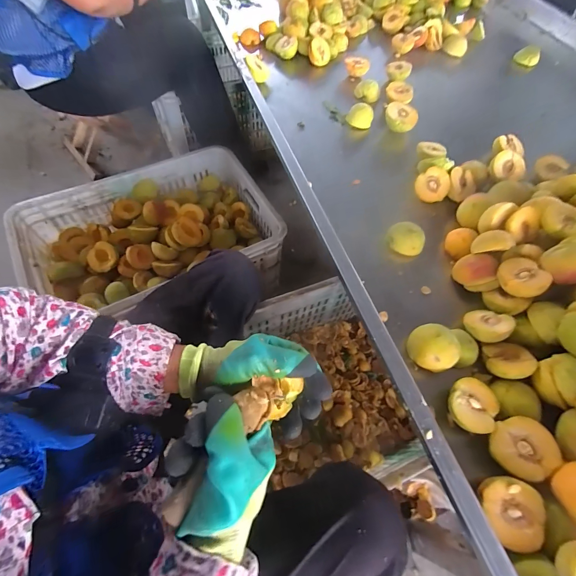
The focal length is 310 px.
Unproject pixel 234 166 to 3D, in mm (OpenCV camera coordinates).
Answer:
(-144, -324, 824)

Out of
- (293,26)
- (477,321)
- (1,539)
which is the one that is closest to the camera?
(1,539)

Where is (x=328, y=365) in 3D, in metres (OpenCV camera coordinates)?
(0.095, 0.184, 0.730)

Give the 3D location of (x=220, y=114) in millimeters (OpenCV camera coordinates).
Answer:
(-256, -657, 1166)

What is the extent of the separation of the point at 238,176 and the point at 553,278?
0.71m

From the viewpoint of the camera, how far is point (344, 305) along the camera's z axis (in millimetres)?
761

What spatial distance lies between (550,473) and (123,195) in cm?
93.0

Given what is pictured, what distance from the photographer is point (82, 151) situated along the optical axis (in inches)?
46.62

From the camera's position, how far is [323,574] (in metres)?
0.29

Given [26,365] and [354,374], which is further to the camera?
[354,374]

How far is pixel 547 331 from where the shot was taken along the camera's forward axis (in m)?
0.41

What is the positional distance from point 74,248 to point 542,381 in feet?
3.10

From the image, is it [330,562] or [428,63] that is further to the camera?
[428,63]

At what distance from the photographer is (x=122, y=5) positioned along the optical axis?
0.66 m

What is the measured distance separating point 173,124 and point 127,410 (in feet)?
3.38

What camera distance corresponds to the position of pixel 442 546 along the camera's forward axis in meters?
0.43

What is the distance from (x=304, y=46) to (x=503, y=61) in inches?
23.81

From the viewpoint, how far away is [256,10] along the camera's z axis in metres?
1.04

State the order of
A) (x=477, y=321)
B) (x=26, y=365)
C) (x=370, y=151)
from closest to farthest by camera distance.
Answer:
1. (x=26, y=365)
2. (x=477, y=321)
3. (x=370, y=151)

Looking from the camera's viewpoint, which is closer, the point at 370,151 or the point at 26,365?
the point at 26,365

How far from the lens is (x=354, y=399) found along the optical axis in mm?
683

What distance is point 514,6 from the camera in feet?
3.77

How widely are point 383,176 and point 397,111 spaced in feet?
0.56
